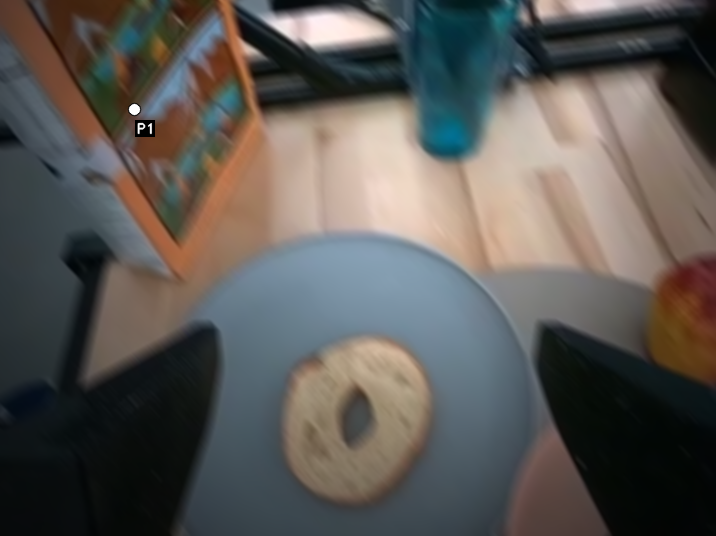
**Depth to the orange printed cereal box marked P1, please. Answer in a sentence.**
It's 348 mm away.

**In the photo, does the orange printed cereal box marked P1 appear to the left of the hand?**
Yes

